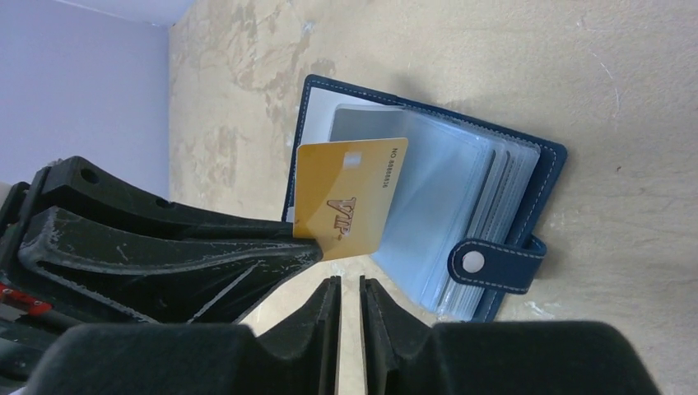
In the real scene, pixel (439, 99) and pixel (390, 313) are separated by 14.9 cm, point to point.
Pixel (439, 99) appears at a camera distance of 20.7 cm.
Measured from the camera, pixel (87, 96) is 68.2 cm away.
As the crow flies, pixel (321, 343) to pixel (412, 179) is 13.5 cm.
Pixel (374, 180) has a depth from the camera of 18.4 cm.
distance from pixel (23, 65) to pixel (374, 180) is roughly 77.7 cm
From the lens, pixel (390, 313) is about 9.5 cm away.
